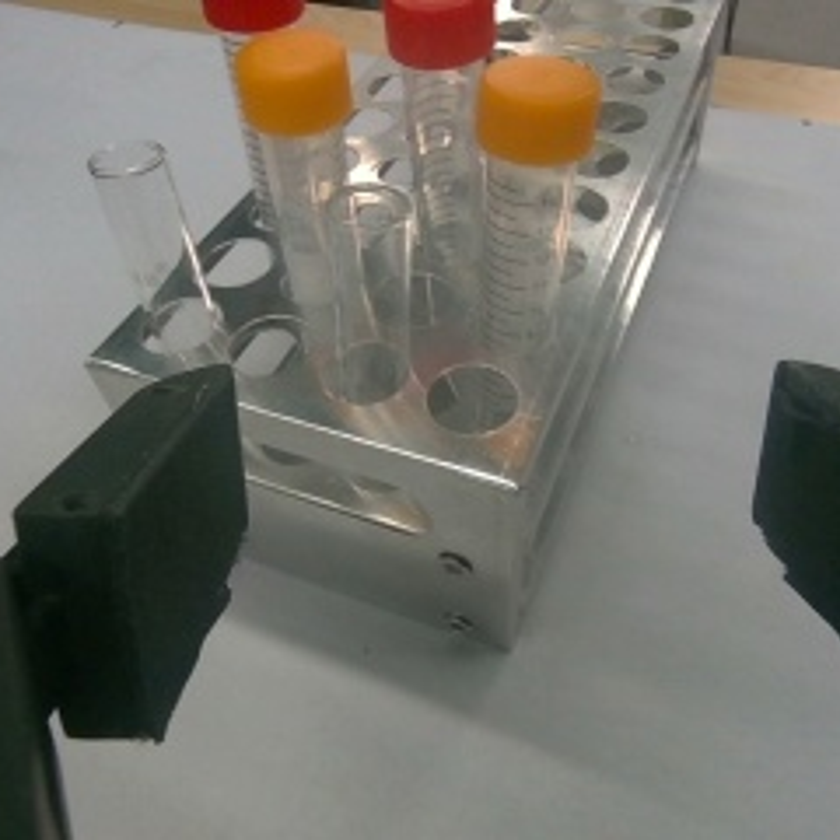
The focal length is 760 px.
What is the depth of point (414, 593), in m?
0.190
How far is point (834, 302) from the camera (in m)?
0.273
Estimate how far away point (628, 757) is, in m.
0.177
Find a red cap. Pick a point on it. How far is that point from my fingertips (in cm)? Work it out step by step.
Where the fingertips would meet: at (507, 478), depth ~ 11.2 cm
Red cap: at (435, 40), depth ~ 13.6 cm
Ahead = object depth - fingertip depth = 13.6 - 11.2 = 2.4 cm
Right of the fingertips ~ -1.1 cm
Down from the fingertips ~ -7.7 cm
Straight-line distance = sqrt(ahead**2 + right**2 + down**2) = sqrt(2.4**2 + (-1.1)**2 + (-7.7)**2) = 8.1 cm
